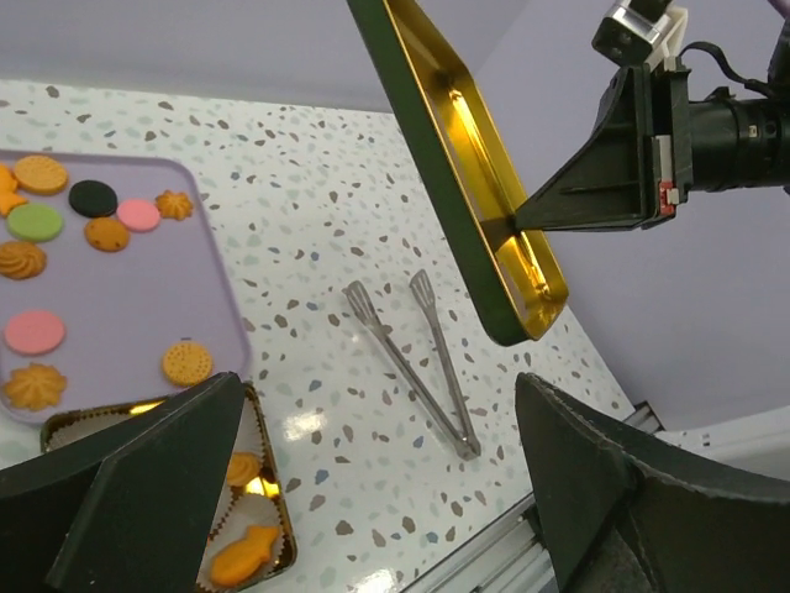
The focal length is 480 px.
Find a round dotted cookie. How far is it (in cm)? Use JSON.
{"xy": [188, 363], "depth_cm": 48.4}
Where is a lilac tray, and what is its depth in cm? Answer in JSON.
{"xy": [127, 303], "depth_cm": 49.4}
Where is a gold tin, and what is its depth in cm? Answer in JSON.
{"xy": [421, 99], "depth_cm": 18.5}
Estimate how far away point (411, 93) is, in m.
0.186
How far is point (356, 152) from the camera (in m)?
0.824
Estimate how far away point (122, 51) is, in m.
0.623
